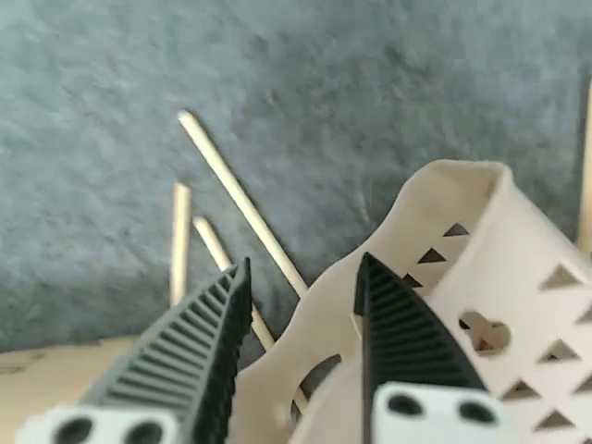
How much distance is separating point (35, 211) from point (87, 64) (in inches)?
2.76

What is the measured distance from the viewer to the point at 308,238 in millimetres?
195

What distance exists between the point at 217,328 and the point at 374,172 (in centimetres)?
11.8

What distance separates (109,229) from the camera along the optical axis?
192 millimetres

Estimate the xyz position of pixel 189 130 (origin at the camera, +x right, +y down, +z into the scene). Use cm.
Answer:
(-4.7, -4.1, 18.8)

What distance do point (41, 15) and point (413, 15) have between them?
16.5 centimetres

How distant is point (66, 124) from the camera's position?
7.38 inches

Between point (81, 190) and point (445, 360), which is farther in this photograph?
point (81, 190)

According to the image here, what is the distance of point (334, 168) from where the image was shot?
0.193m

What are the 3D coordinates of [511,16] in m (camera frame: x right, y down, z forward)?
(0.097, -0.093, 0.188)

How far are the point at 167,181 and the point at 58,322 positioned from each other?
3.30 inches

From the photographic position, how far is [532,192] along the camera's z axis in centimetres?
19.5

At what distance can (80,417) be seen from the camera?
2.89 inches

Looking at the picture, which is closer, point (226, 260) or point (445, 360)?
point (445, 360)

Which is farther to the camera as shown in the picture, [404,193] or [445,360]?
[404,193]

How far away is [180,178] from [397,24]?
12.0 centimetres

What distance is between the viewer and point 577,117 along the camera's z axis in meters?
0.192

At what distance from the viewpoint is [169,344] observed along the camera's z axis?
0.096 metres

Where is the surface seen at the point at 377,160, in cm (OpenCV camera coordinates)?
(3.8, -2.9, 19.3)

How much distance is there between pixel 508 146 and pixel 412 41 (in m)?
0.065

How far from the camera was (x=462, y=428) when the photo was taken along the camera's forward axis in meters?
0.071
